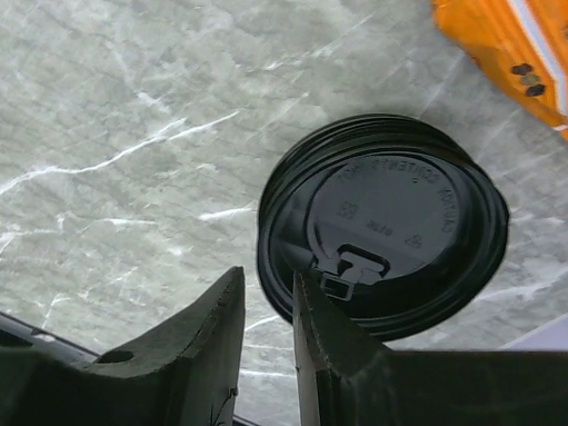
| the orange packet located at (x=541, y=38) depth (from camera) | 0.11 m |
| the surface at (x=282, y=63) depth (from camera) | 0.16 m |
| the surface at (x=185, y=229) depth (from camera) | 0.21 m |
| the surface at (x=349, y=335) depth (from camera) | 0.09 m |
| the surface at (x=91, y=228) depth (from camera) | 0.21 m |
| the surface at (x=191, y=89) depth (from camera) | 0.17 m |
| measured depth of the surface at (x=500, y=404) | 0.03 m |
